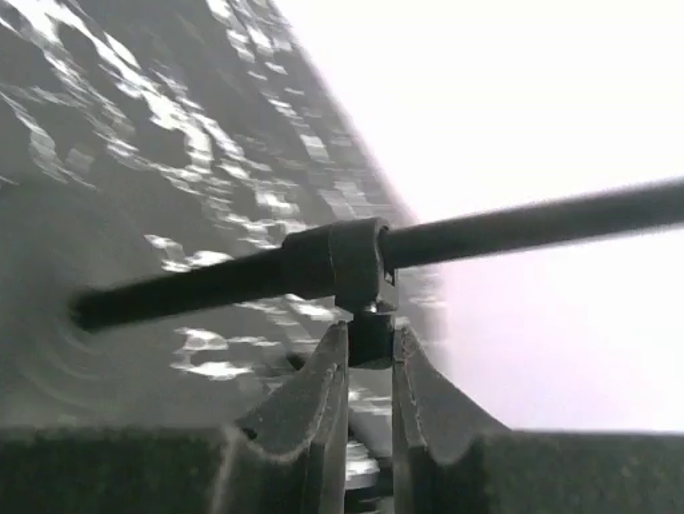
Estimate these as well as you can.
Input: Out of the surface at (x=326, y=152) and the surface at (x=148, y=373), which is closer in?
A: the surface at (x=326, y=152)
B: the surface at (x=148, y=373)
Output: B
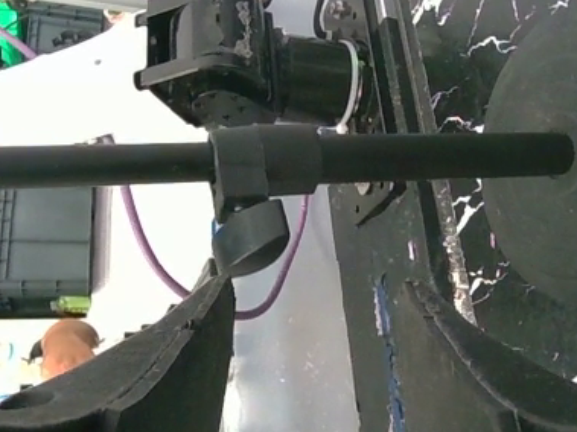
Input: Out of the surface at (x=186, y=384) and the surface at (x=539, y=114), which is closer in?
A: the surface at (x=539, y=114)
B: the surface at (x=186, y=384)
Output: B
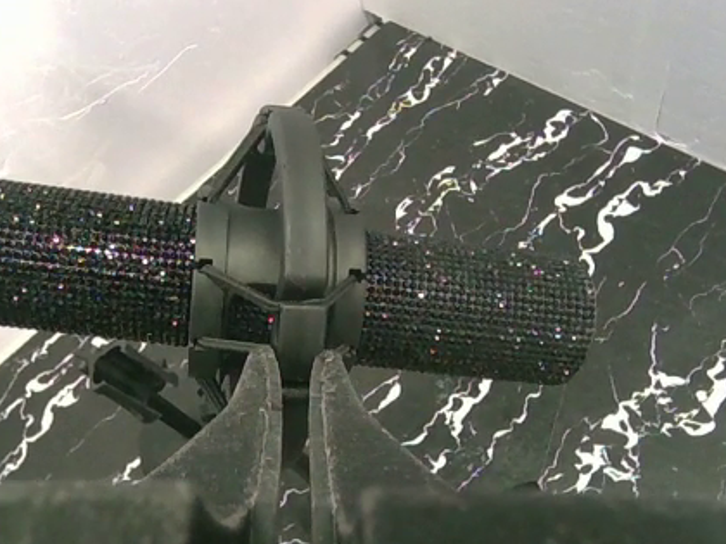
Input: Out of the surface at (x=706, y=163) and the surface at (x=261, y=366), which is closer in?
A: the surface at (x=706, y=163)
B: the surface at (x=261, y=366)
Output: B
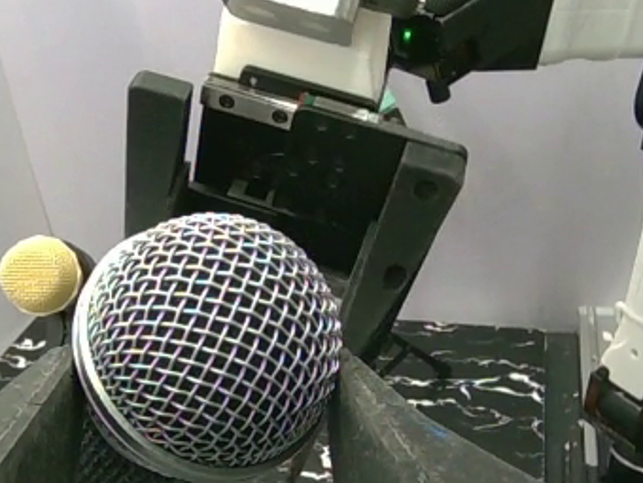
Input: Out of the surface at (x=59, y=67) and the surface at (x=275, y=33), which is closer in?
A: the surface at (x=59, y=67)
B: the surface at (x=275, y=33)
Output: B
